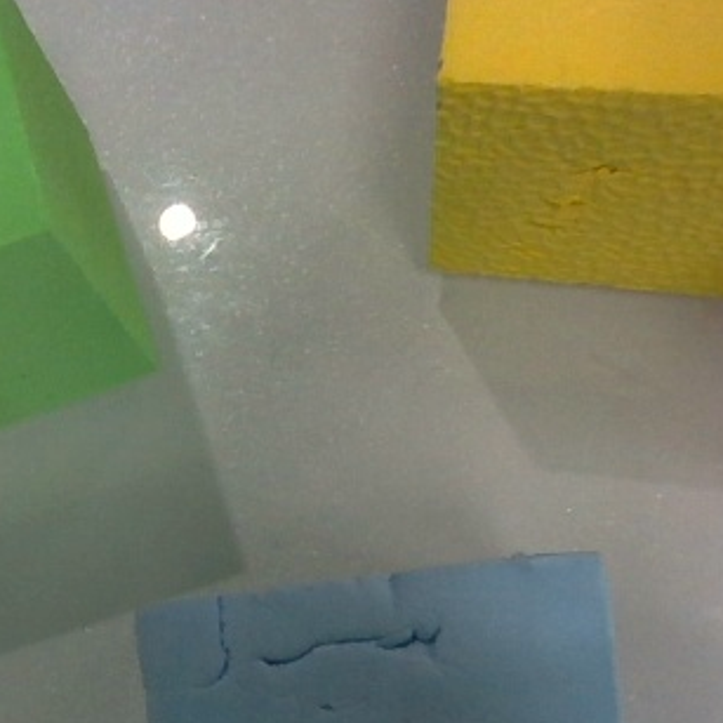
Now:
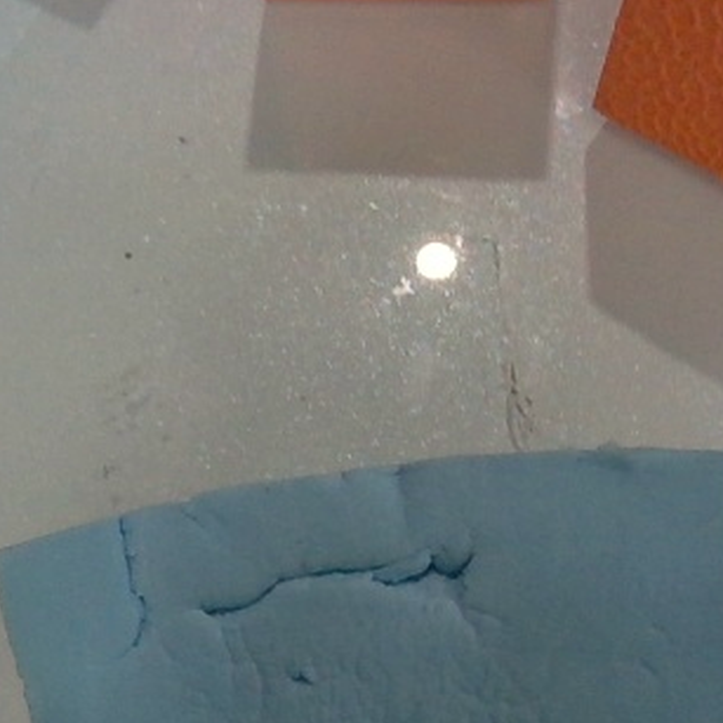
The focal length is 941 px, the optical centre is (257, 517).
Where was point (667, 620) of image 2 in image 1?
moved
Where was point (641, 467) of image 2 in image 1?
moved
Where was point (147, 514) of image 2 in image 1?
moved
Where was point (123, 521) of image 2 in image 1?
moved
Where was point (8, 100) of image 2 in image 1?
out of view
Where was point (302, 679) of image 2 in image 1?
moved
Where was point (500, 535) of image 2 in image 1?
moved
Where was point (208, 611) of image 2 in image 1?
moved
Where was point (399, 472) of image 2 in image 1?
moved
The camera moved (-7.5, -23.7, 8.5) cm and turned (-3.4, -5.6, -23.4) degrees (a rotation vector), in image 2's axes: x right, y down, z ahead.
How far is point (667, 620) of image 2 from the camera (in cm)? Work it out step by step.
Match in image 1: it moved, so can't triangulate
Depth by eye ≈ 6.9 cm
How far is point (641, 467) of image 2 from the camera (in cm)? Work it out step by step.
Match in image 1: it moved, so can't triangulate
Depth by eye ≈ 7.0 cm
